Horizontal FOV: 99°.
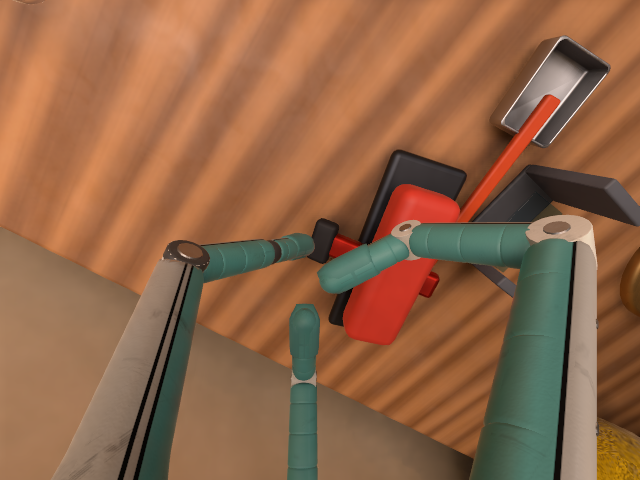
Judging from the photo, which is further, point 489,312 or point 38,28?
point 489,312

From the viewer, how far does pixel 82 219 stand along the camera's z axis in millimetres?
274

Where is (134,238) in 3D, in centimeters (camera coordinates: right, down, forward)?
(-19.4, -0.2, 28.4)

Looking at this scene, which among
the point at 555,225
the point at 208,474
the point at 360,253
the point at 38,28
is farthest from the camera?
the point at 208,474

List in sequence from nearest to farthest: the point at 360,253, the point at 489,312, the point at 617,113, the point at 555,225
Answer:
the point at 555,225, the point at 360,253, the point at 617,113, the point at 489,312

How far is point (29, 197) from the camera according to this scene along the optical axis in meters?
0.263

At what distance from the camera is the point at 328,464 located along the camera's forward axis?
1.296 feet

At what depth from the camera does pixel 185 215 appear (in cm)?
27.7

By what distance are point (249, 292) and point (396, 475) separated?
419 millimetres

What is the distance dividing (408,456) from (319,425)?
209mm

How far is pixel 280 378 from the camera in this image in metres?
0.464

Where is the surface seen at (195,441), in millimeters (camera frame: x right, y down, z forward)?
(-144, 233, 314)

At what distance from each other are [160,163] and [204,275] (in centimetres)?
21.1

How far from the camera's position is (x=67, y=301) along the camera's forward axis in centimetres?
34.7

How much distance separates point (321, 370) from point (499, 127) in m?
0.347

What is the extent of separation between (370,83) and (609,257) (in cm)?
34.7

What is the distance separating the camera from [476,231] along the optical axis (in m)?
0.091

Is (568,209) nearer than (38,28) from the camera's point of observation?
No

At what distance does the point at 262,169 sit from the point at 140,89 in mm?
119

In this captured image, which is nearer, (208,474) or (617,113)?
(617,113)

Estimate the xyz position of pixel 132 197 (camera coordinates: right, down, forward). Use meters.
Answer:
(-0.185, -0.042, 0.268)

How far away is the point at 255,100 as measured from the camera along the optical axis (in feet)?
0.787

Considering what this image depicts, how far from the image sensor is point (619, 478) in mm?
320
